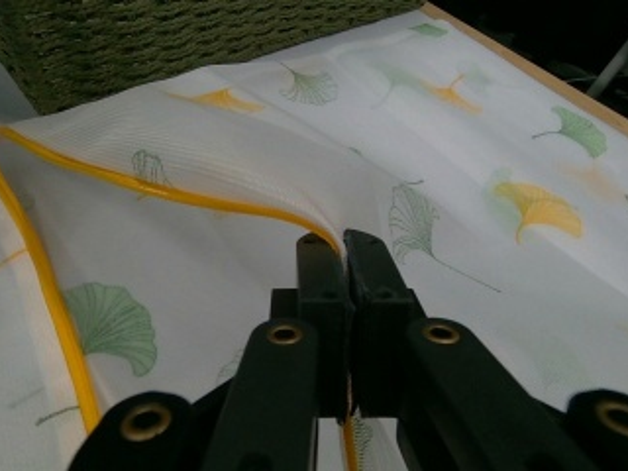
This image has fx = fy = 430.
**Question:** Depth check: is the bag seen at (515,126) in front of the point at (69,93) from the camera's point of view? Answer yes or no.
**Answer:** no

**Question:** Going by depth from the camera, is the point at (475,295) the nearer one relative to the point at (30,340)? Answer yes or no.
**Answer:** no

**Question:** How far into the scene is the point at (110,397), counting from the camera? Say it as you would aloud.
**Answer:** seven inches

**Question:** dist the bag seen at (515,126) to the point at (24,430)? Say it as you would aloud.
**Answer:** fourteen inches

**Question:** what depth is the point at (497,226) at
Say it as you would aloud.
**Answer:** ten inches

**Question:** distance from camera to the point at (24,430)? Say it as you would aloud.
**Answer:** six inches

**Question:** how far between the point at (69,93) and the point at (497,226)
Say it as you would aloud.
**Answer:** eleven inches

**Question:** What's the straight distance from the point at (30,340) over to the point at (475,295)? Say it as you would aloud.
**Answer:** eight inches

